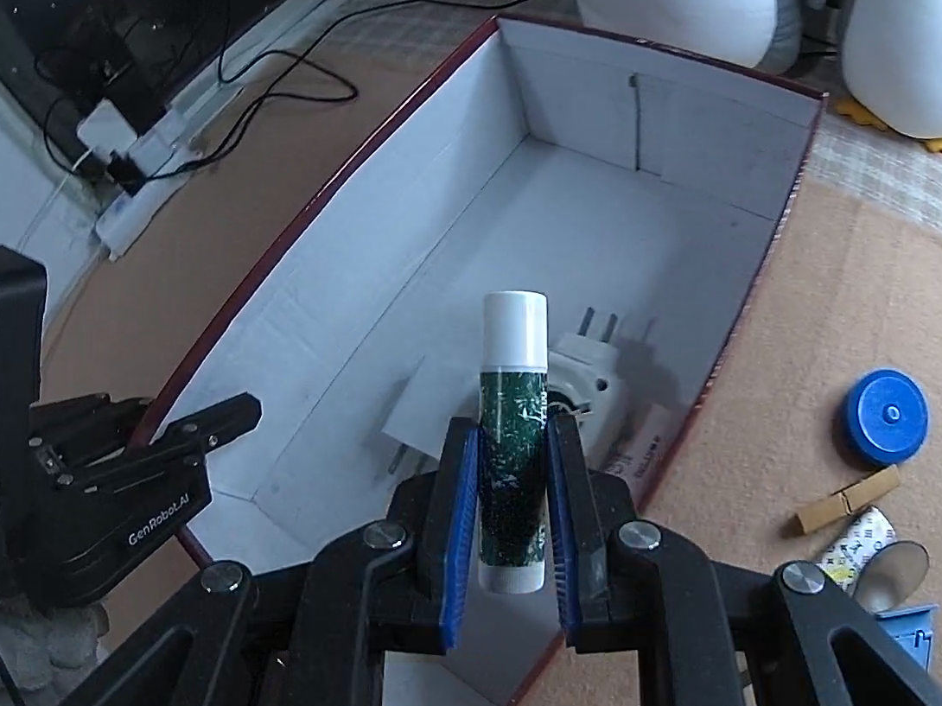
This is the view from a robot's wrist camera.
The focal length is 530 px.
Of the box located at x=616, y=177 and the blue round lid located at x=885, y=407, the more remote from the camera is the box.
